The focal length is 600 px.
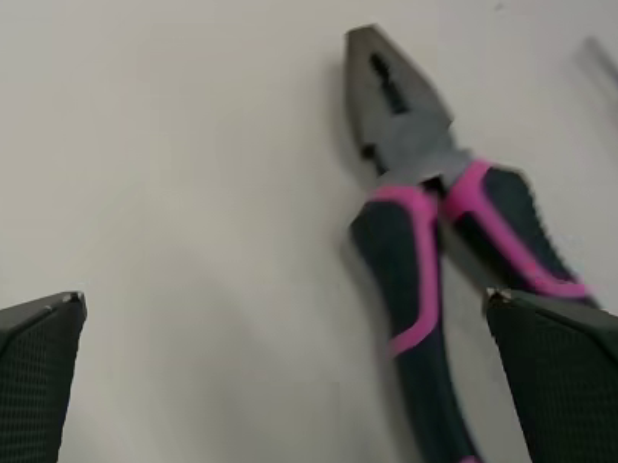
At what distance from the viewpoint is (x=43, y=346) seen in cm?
7.9

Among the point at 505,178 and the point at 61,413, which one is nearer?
the point at 61,413

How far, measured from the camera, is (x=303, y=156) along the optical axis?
21.3 centimetres

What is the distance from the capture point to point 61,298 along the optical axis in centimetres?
9.1

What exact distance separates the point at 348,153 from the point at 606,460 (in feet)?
0.499

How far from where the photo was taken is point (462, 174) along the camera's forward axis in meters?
0.180

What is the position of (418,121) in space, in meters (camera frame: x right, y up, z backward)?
(0.032, 0.033, -0.189)

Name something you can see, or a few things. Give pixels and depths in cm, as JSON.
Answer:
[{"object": "pliers", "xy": [410, 252], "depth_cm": 16.8}]

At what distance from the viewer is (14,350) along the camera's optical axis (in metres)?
0.068

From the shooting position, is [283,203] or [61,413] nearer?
[61,413]

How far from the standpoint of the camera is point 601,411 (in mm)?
75

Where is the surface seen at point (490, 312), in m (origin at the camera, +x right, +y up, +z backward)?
(0.030, -0.014, -0.106)

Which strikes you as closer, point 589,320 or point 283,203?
point 589,320

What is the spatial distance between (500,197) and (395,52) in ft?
0.200

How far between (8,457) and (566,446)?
70mm

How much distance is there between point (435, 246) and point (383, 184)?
0.99 inches

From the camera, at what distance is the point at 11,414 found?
0.219ft

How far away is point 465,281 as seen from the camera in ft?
0.629
